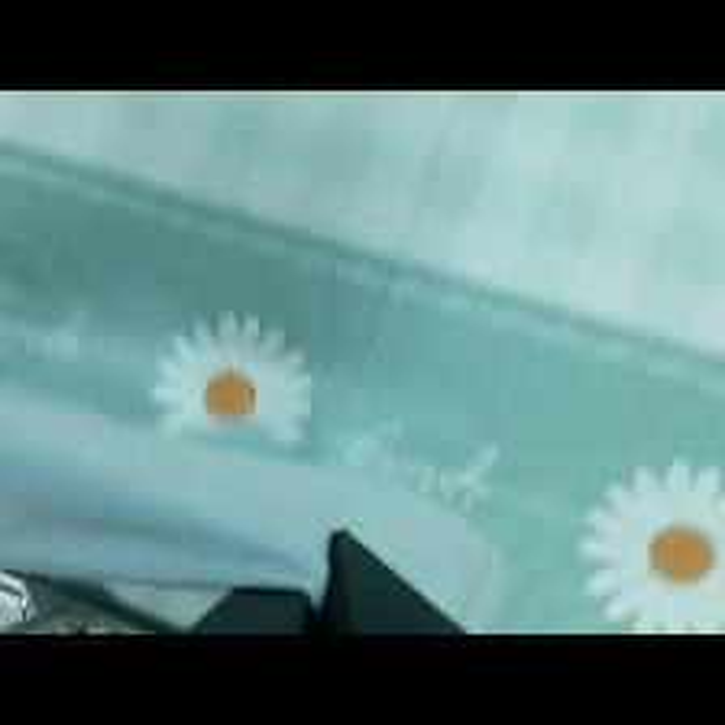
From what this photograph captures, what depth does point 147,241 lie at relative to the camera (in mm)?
494

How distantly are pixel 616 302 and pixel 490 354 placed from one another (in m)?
0.083

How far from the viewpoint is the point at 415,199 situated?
47.9 centimetres

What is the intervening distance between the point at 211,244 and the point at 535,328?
0.711ft

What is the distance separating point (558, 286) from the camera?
1.530 feet

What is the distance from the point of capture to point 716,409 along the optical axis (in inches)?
17.87

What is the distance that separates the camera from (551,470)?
466mm

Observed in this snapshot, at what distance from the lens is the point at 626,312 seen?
461 mm

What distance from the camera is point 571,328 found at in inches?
18.32

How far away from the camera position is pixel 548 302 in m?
0.467

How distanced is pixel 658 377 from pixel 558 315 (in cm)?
7.1

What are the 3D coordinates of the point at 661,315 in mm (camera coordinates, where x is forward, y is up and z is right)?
(458, 54, 214)

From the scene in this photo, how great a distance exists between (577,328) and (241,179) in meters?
0.238

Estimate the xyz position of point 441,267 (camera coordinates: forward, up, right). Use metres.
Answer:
(0.475, 0.087, 0.081)

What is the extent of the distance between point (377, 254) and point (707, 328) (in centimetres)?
20.7

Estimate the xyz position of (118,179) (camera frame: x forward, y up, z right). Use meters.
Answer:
(0.499, 0.150, -0.132)

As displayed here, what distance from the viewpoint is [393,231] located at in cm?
48.0

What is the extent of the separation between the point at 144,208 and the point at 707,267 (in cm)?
35.9
